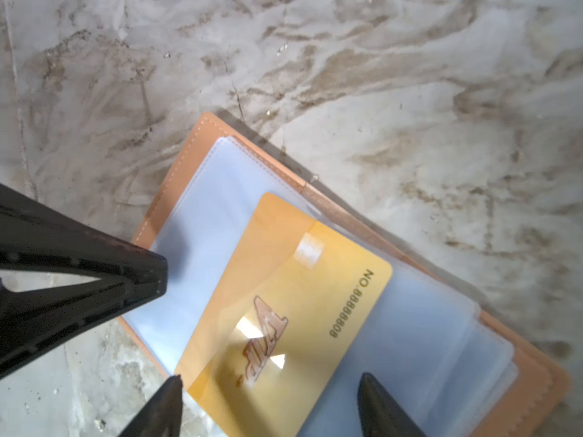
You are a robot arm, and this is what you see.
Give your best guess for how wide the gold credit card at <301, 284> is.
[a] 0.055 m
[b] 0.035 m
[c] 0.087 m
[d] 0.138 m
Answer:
[a] 0.055 m
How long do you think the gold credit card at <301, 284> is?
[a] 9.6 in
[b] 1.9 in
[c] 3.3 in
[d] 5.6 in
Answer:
[c] 3.3 in
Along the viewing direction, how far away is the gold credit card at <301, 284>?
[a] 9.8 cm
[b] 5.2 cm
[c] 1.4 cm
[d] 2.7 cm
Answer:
[a] 9.8 cm
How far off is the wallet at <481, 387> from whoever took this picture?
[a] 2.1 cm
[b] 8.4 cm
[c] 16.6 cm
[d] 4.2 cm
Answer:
[b] 8.4 cm
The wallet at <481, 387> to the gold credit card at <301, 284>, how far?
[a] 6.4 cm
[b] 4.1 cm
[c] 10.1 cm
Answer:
[a] 6.4 cm
